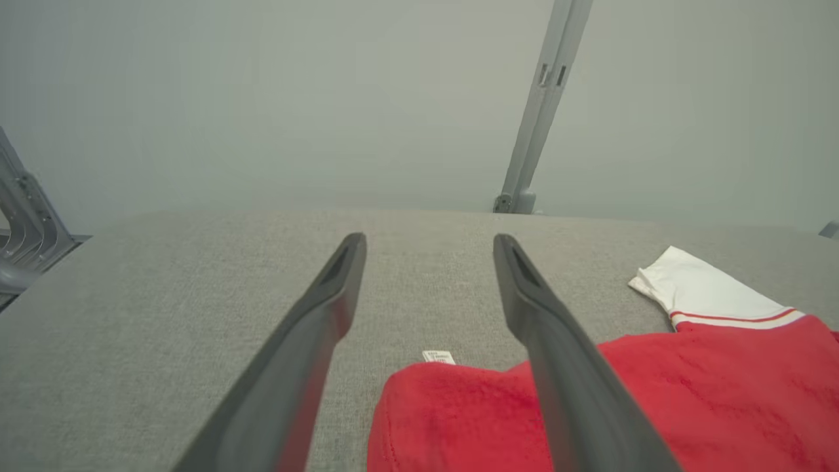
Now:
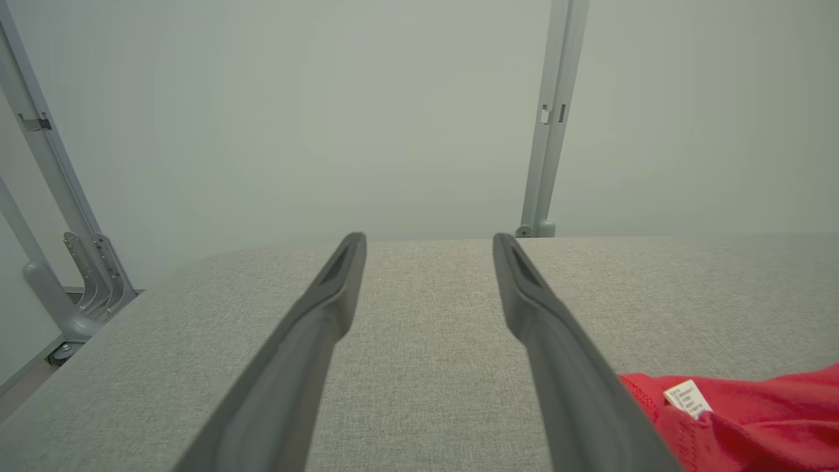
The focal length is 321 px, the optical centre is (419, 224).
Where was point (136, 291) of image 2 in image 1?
[73, 237]
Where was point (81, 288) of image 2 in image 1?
[7, 231]
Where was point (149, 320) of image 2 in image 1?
[70, 298]
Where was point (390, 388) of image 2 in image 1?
[363, 403]
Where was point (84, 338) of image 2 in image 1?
[12, 290]
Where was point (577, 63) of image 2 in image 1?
[585, 20]
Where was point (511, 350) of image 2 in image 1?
[499, 357]
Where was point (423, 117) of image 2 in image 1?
[409, 63]
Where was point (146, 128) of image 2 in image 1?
[70, 45]
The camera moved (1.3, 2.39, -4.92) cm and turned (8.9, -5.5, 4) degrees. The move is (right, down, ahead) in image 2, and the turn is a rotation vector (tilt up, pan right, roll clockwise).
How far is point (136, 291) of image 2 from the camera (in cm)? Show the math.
Match in image 1: (73, 237)
Lens distortion: too large to triangulate
Depth ≈ 80.3 cm
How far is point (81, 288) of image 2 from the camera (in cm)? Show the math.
Match in image 1: (7, 231)
Lens distortion: too large to triangulate
Depth ≈ 78.8 cm
